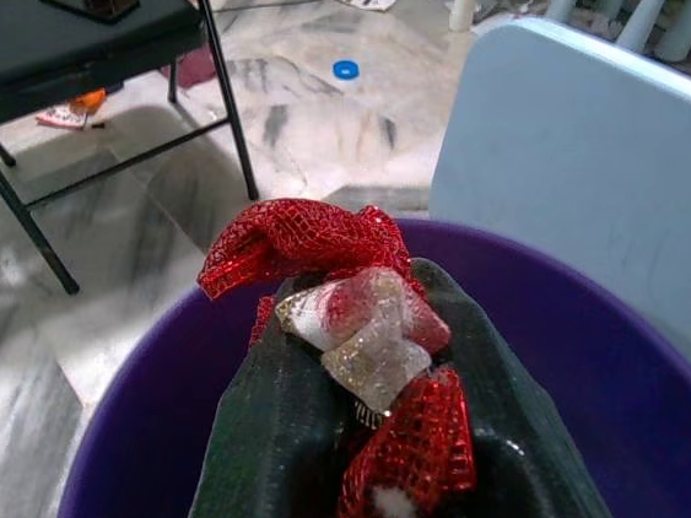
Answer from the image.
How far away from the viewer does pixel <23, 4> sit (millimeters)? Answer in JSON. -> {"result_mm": 814}
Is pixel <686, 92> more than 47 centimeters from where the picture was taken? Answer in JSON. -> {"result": false}
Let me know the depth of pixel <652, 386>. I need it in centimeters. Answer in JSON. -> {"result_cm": 24.4}
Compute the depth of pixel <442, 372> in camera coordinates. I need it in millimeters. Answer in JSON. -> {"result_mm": 63}
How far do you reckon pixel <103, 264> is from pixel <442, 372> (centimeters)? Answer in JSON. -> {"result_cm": 104.1}
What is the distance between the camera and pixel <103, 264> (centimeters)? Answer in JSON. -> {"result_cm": 97.8}
